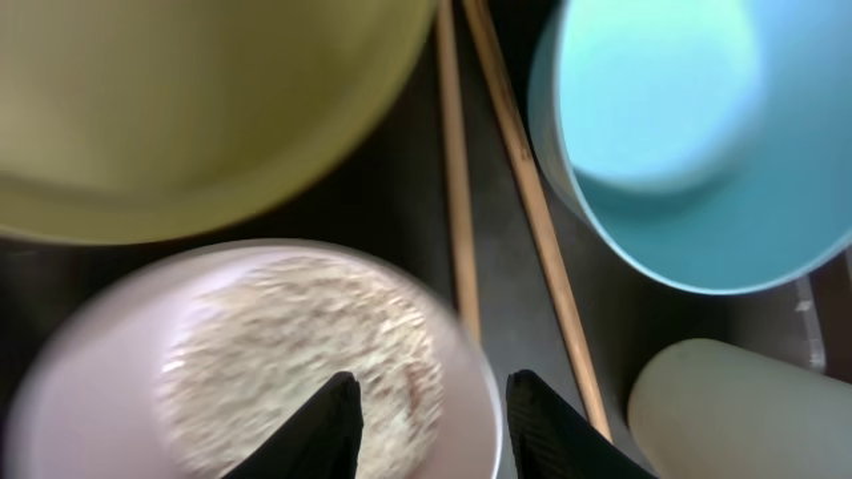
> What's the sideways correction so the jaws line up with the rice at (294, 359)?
Left 4.7 cm.
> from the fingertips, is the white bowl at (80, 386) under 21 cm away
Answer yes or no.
Yes.
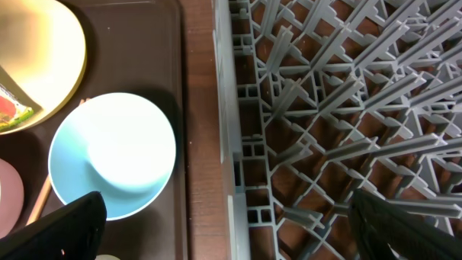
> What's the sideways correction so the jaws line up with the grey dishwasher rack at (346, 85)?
Right 10.9 cm.
